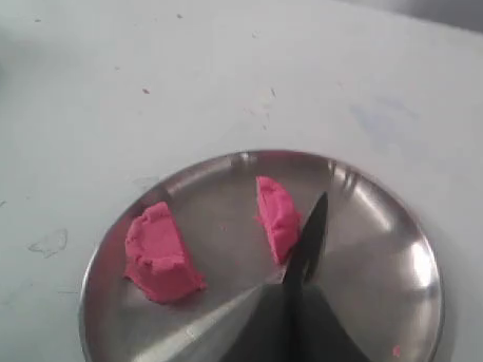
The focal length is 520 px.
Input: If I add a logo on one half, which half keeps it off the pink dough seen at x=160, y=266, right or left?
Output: right
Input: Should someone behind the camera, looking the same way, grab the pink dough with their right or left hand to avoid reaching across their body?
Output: left
